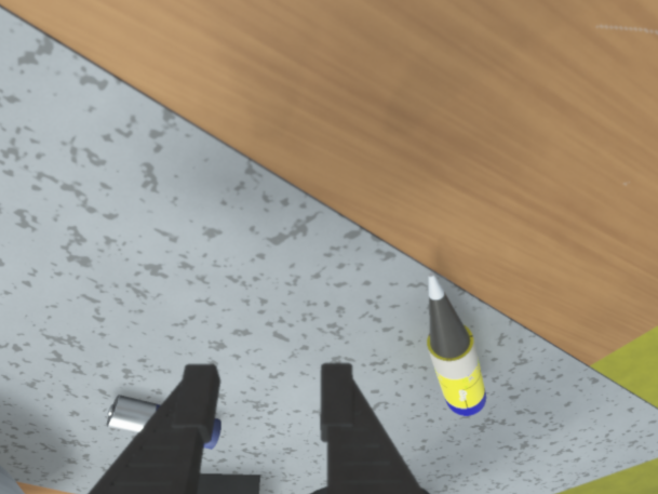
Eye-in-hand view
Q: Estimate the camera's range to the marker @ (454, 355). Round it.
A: Its depth is about 19 cm.
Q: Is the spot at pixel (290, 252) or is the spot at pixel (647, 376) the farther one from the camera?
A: I'd go with the spot at pixel (647, 376).
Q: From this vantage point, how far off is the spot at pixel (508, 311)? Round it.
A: Depth: 20 cm.
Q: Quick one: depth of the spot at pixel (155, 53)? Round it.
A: 13 cm from the camera.
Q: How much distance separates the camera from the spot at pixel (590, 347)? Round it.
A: Estimated at 22 cm.
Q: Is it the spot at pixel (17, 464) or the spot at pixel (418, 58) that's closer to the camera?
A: The spot at pixel (418, 58) is the nearer one.
